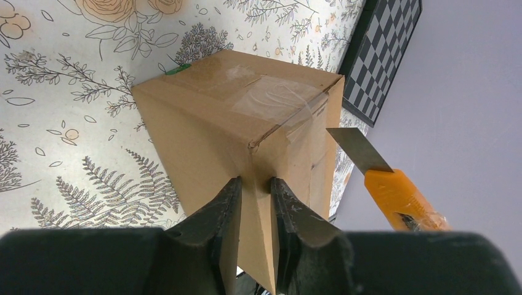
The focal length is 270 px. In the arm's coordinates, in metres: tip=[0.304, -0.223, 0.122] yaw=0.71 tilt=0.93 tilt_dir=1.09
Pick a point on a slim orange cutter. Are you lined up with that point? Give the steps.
Slim orange cutter: pixel (410, 213)
Where the gripper would land if lowered straight down: (208, 156)
Gap right in the picture ~ 0.034 m
Gap up in the picture ~ -0.004 m
Picture right, in the arm's axes = (cos(yaw), sin(yaw)) = (cos(0.71), sin(0.71)) = (0.758, 0.652)
Picture up, in the arm's axes = (-sin(yaw), cos(yaw)) = (-0.652, 0.758)
Move = gap right * picture right + gap up * picture up = 0.034 * (0.758, 0.652) + (-0.004) * (-0.652, 0.758) = (0.028, 0.019) m
Target = tip + move = (0.304, -0.223) + (0.028, 0.019) = (0.332, -0.204) m
Distance to move = sqrt(0.028**2 + 0.019**2) = 0.034 m
Lined up (within 0.02 m)? 0.034 >= 0.02, so no
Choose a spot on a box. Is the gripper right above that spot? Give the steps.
Box: pixel (240, 113)
Where the gripper would land if lowered straight down: (208, 156)
Gap right in the picture ~ 0.008 m
Gap up in the picture ~ 0.034 m
Picture right, in the arm's axes = (cos(yaw), sin(yaw)) = (cos(0.71), sin(0.71)) = (0.758, 0.652)
Picture up, in the arm's axes = (-sin(yaw), cos(yaw)) = (-0.652, 0.758)
Move = gap right * picture right + gap up * picture up = 0.008 * (0.758, 0.652) + 0.034 * (-0.652, 0.758) = (-0.016, 0.031) m
Target = tip + move = (0.304, -0.223) + (-0.016, 0.031) = (0.288, -0.192) m
Distance to move = sqrt((-0.016)**2 + 0.031**2) = 0.035 m
Lined up (within 0.02 m)? 0.035 >= 0.02, so no
